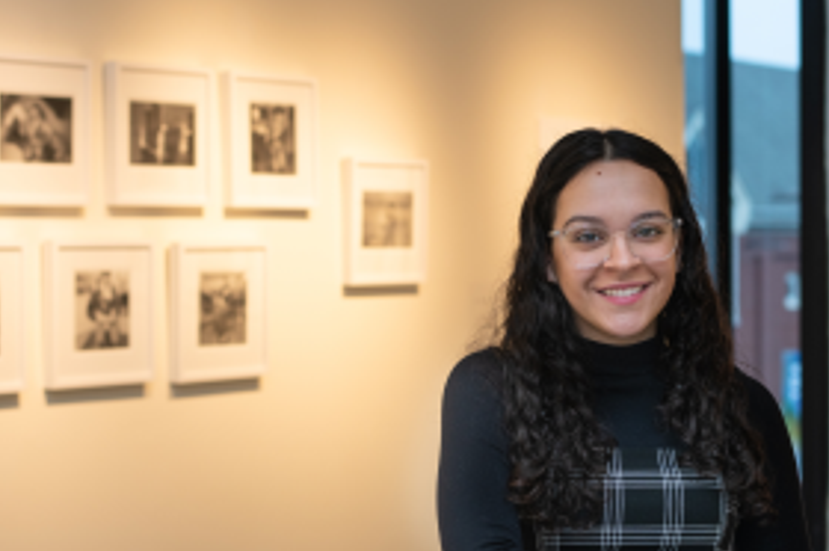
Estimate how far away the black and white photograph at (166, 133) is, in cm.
452.0
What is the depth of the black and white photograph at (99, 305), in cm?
440.6
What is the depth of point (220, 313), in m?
4.73
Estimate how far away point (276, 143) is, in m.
4.81
